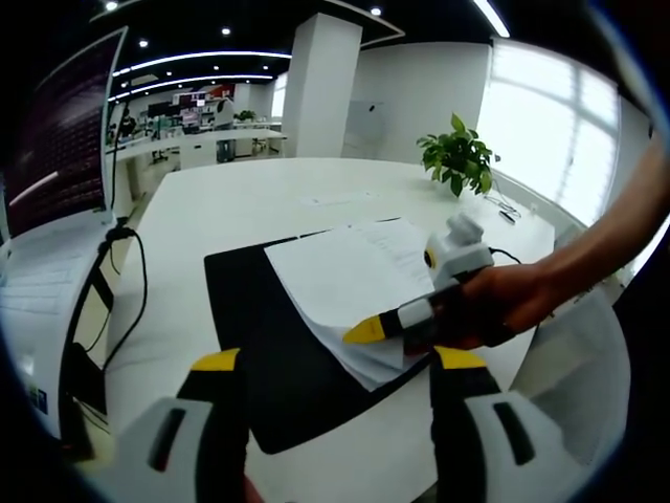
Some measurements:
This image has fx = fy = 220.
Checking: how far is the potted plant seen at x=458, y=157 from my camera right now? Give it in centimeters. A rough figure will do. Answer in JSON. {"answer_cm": 80}
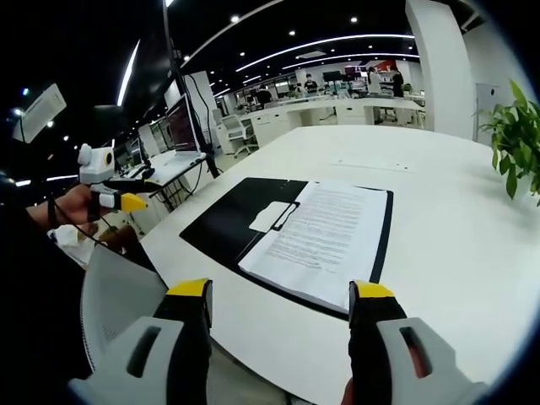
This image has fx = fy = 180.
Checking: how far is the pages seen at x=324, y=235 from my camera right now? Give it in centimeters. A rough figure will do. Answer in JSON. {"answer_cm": 32}
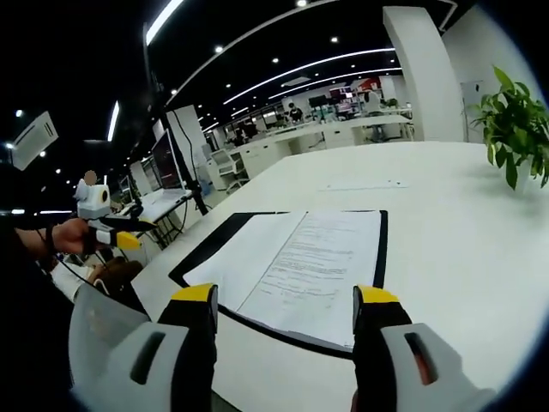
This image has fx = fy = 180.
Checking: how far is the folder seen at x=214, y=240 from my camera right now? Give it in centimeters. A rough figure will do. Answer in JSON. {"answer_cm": 50}
